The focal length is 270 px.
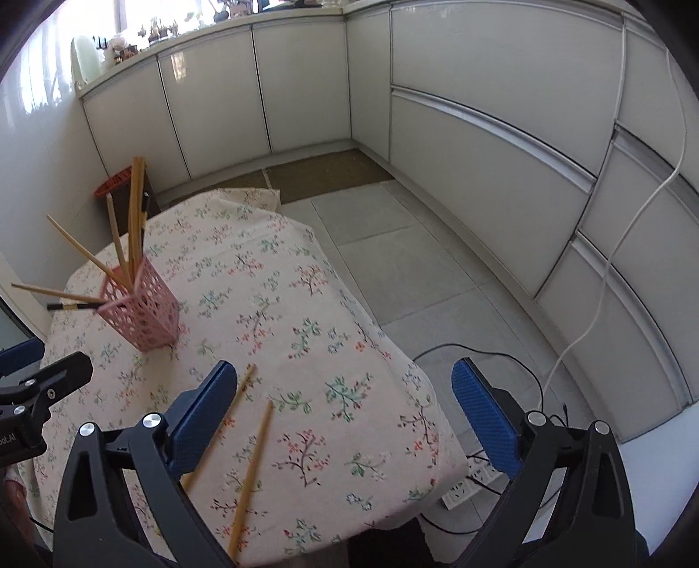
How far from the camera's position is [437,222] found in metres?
0.850

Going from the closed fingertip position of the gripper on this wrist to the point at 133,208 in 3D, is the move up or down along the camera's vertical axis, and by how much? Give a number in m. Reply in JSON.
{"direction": "up", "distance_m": 0.127}

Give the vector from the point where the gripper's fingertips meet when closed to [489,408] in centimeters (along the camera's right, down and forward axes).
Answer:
(4.8, 0.4, -5.3)

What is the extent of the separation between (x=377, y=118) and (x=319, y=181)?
0.363 meters

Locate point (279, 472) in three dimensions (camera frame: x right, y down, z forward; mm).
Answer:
(-61, 169, 201)

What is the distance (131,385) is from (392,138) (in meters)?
1.019

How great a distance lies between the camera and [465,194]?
640mm

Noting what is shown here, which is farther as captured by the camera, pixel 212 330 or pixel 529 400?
pixel 529 400

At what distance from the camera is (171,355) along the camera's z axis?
284 mm

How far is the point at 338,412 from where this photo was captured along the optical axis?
9.46 inches

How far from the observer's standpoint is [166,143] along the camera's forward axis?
862mm

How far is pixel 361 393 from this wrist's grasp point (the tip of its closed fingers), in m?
0.139

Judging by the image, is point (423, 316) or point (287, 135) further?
point (287, 135)

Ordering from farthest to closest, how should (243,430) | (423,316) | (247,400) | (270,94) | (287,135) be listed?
(287,135) > (270,94) > (423,316) > (247,400) > (243,430)

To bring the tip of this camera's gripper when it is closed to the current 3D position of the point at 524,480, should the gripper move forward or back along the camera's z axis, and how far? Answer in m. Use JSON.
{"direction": "back", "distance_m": 0.088}

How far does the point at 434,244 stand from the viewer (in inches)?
30.66

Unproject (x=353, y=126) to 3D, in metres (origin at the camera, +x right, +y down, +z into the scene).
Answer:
(0.038, -0.793, 1.145)

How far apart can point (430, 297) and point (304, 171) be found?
837 mm

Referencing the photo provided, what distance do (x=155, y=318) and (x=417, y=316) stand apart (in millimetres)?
534

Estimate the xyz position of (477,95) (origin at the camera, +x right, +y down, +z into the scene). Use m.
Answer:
(0.301, -0.441, 0.443)

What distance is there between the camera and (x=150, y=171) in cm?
91.6

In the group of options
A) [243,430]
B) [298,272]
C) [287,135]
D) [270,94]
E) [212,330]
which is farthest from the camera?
[287,135]

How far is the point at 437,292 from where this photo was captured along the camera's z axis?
2.166 ft

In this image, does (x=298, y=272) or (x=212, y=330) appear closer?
(x=212, y=330)

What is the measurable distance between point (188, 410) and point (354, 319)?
25.2 centimetres

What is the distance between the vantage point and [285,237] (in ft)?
1.353

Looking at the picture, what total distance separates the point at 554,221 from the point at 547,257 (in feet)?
0.265
